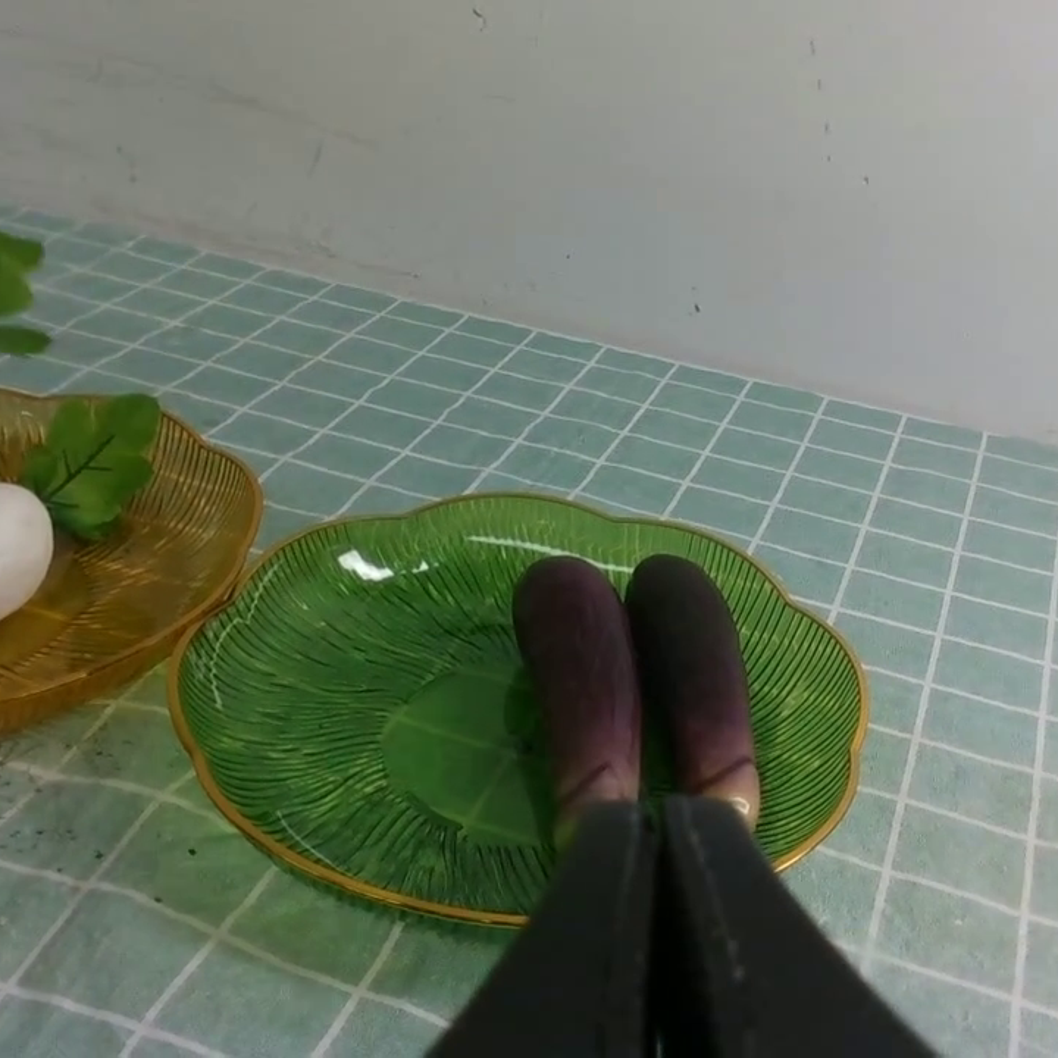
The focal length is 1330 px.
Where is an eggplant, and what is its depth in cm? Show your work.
Location: (569, 614)
Edges: (540, 705), (638, 687)
Apparent size = √((638 - 540)² + (705 - 687)²) = 100 px
Physical size ≈ 3.7 cm
Depth = focal length × physical size / apparent size = 1330 × 3.7 / 100 = 49.2 cm
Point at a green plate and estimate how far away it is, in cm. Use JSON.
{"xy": [354, 714], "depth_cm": 52.0}
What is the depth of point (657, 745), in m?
0.51
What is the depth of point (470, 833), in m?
0.47
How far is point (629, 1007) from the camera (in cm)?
8.2
